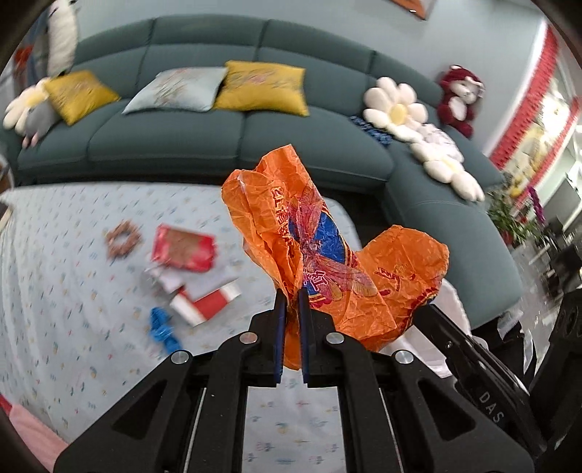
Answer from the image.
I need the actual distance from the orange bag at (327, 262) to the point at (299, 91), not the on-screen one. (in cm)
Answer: 109
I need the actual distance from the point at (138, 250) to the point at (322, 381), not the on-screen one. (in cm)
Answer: 40
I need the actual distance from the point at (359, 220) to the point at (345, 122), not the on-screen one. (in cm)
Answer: 55
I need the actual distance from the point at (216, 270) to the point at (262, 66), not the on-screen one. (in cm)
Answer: 111
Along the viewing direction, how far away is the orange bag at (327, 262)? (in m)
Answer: 0.15
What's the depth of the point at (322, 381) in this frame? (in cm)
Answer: 7
